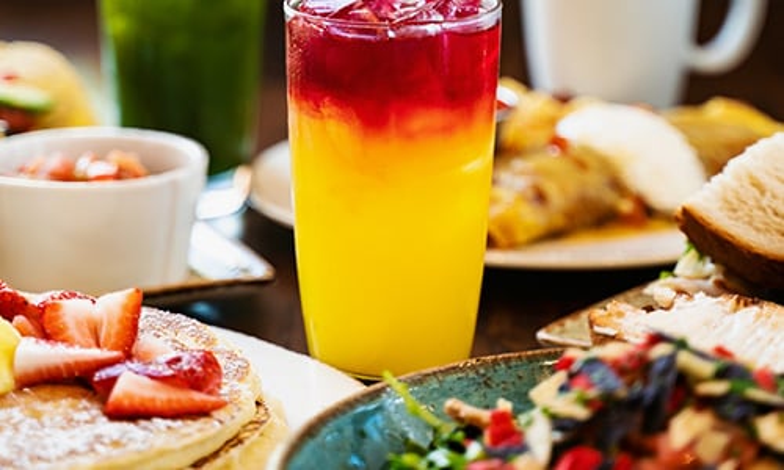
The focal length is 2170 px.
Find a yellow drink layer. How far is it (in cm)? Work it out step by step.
Pixel: (391, 237)
Edges: (388, 368), (394, 127)
Size in the image = √((394 - 388)² + (368 - 127)²) = 241 px
True size ≈ 10.4 cm
Depth = focal length · true size / size in the image = 2170 · 10.4 / 241 = 93.6 cm
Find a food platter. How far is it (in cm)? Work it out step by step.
Pixel: (519, 257)
Edges: (253, 185), (673, 260)
Size in the image = √((673 - 253)² + (260 - 185)²) = 427 px
True size ≈ 22.9 cm
Depth = focal length · true size / size in the image = 2170 · 22.9 / 427 = 116.4 cm
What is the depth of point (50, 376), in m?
0.845
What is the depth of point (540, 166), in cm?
124.3
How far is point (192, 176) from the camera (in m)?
1.070
